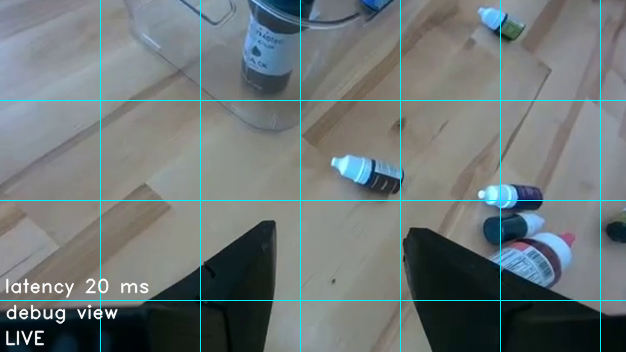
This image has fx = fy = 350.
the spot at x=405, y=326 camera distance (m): 0.213
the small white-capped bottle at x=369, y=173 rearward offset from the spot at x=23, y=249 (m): 0.056
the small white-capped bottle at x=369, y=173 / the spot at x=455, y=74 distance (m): 0.159
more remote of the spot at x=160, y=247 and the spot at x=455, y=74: spot at x=455, y=74
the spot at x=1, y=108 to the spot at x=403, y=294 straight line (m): 0.266
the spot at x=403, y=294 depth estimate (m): 0.221
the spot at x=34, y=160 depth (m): 0.197
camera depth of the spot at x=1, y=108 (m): 0.204
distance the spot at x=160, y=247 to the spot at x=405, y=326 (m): 0.151
